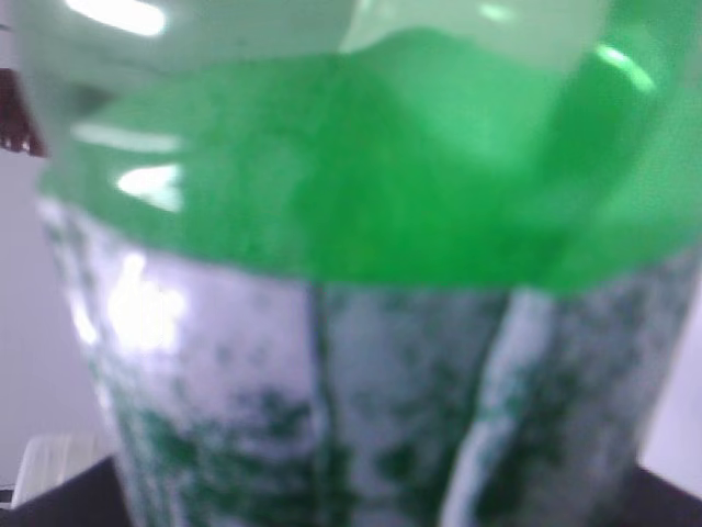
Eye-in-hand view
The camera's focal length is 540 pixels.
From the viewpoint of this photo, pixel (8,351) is forty-six centimetres away.
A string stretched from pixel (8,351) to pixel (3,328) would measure two centimetres.
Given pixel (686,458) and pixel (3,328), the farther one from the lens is pixel (3,328).
